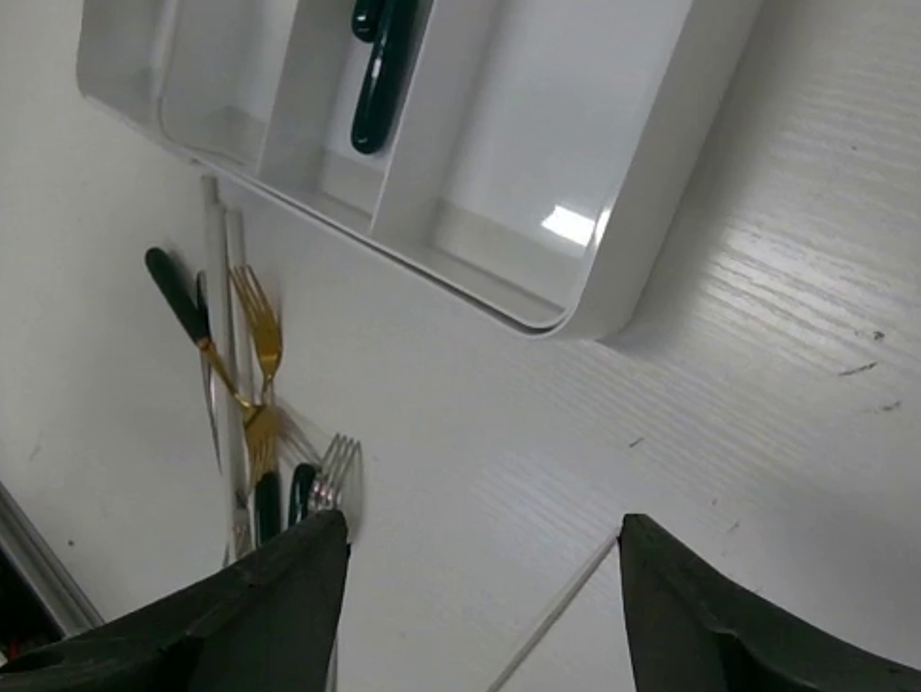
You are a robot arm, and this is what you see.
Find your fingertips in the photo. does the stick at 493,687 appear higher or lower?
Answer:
lower
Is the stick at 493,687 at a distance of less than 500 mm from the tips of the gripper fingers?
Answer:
yes
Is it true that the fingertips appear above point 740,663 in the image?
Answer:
yes
